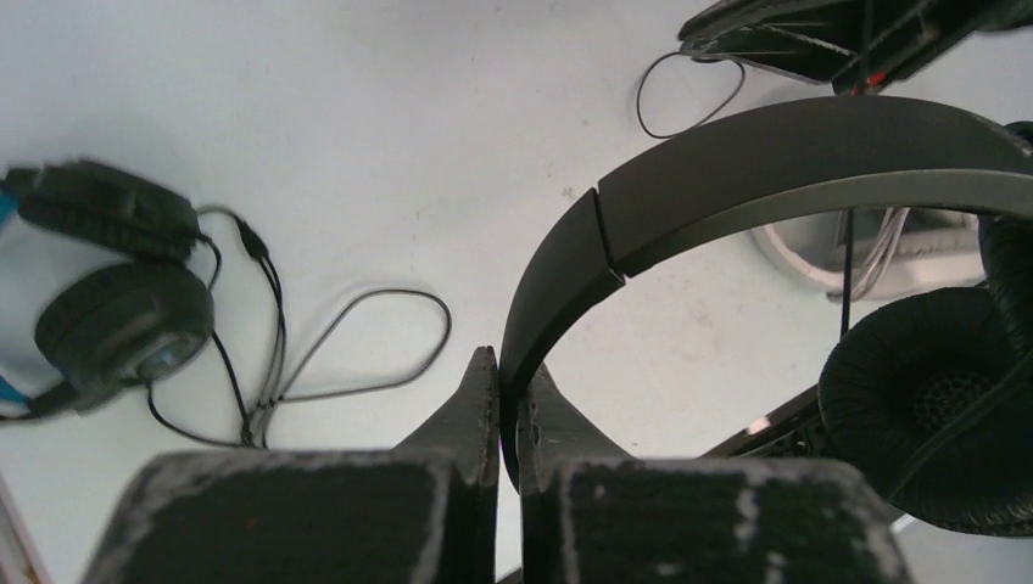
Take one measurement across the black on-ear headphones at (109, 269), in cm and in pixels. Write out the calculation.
Physical size ≈ 15.1 cm
Edges: (99, 163), (121, 389)
Size in the image = √((121 − 99)² + (389 − 163)²) = 227 px
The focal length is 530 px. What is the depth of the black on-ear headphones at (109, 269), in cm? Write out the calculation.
Depth = focal length × physical size / size in the image = 530 × 15.1 / 227 = 35.3 cm
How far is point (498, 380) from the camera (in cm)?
11.3
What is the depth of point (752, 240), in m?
0.503
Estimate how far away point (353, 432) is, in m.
0.431
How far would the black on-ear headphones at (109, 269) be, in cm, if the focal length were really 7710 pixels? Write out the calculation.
Depth = focal length × physical size / size in the image = 7710 × 15.1 / 227 = 512.9 cm
